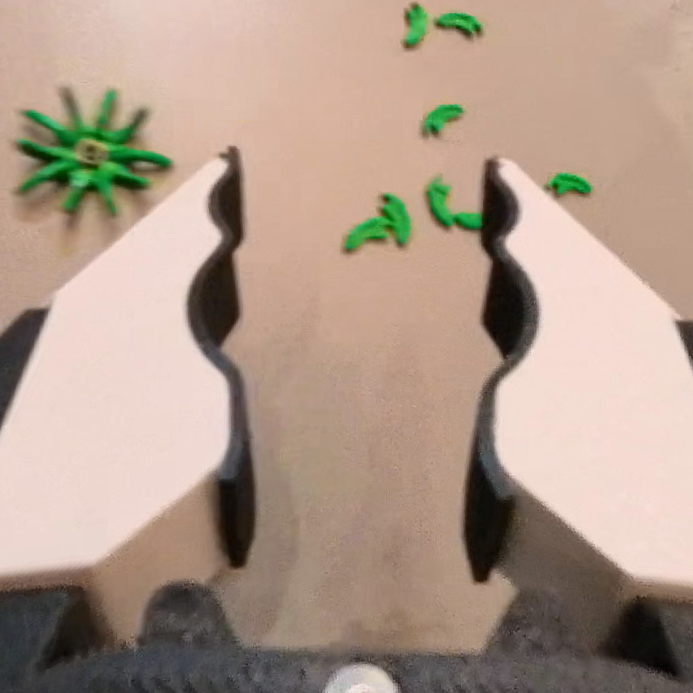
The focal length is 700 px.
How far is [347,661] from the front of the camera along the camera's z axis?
0.191 feet

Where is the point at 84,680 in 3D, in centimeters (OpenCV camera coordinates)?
(-1.9, 2.3, 5.7)

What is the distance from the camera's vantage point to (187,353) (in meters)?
0.09

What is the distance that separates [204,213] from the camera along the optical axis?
0.362ft

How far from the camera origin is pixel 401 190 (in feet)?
0.80

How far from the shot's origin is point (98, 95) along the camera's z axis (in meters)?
0.22

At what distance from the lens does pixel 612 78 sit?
10.69 inches

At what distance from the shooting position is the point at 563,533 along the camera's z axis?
70 millimetres

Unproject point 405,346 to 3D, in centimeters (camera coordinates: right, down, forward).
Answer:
(2.1, -0.3, 23.8)

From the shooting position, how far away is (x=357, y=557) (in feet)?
0.75

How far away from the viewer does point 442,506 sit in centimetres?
23.5
